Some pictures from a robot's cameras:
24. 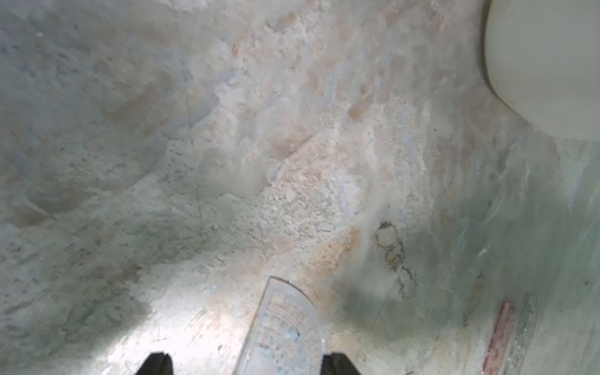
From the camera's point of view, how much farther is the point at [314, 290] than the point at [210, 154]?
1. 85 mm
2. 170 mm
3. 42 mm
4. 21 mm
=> 3
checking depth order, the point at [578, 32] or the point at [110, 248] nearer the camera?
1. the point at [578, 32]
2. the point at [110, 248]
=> 2
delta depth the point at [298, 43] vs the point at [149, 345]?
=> 23 mm.
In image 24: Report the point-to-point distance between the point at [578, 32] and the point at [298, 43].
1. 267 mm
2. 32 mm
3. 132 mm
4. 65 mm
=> 3
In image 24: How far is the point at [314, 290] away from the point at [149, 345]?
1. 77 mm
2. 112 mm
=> 1
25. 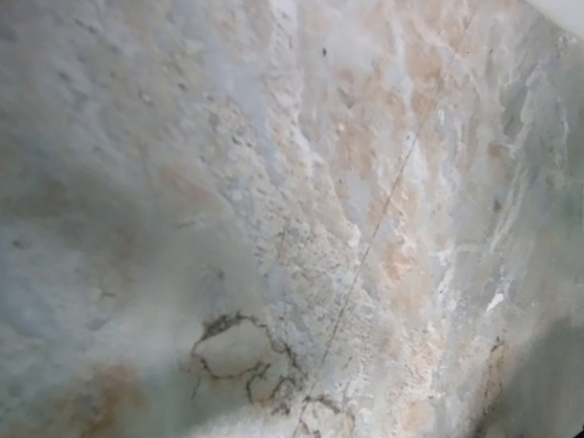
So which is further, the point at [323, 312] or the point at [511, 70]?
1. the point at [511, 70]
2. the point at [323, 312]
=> 1
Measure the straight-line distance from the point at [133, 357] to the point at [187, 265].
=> 19 mm.
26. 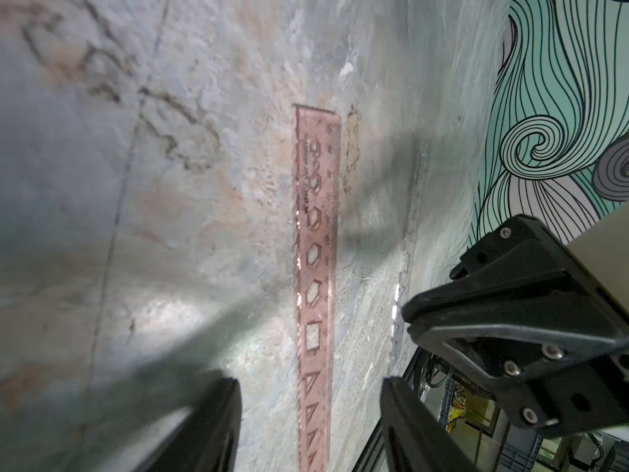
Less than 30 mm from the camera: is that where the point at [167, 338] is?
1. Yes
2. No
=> 2
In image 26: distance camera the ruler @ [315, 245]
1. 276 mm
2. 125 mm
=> 2
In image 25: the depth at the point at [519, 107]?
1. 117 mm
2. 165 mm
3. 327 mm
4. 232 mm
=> 2
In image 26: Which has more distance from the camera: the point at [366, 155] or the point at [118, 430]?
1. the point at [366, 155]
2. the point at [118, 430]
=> 1
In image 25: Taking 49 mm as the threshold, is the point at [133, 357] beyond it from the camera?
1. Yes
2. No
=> 1
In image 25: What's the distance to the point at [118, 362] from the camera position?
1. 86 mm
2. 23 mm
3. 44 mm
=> 1
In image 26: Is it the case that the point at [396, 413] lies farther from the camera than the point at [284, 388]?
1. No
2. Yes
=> 1
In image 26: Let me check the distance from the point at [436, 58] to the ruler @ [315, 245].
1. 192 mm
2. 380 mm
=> 1
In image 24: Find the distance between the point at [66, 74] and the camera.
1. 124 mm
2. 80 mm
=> 2
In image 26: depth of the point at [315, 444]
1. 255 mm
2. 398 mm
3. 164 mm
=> 3
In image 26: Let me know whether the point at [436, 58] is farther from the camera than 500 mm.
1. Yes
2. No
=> 2
